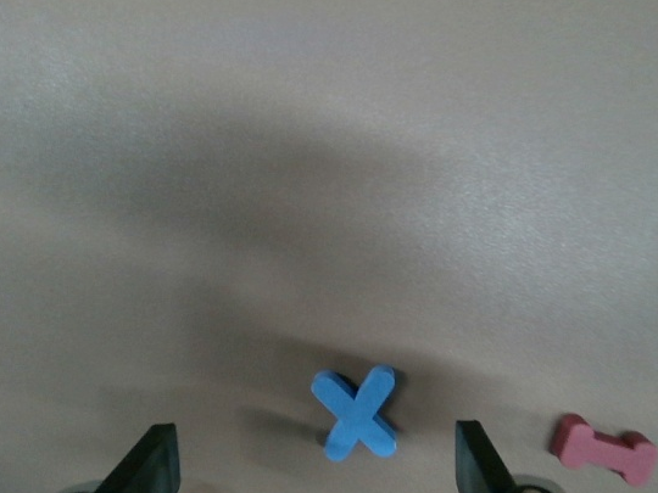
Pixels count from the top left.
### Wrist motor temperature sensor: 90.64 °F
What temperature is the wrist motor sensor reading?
The wrist motor temperature sensor reads 90.64 °F.

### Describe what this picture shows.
A blue X-shaped piece and a red bone-shaped piece lie on a plain greyish surface, with two dark gripper fingers showing at the bottom edge.

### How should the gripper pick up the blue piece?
Close the jaws gently across its middle or one of its arms, keeping the fingers low because the piece lies on the surface.

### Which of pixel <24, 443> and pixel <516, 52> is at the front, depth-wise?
Pixel <516, 52>

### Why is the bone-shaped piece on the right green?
It isn't green; the bone-shaped piece on the right is red.

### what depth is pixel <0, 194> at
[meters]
Roughly 0.170m

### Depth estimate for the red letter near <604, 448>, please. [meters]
Roughly 0.158m

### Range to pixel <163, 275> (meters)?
Roughly 0.169m

